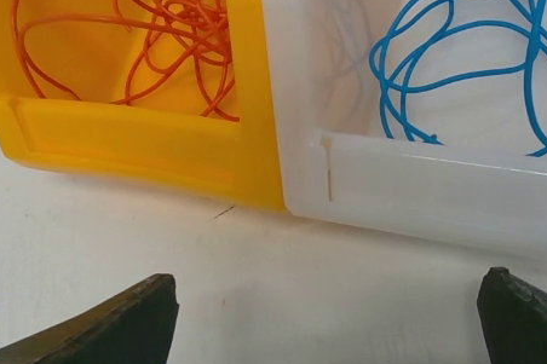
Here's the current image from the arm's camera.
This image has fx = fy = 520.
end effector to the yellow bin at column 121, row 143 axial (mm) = 50
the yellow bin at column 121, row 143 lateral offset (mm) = 70 to the left
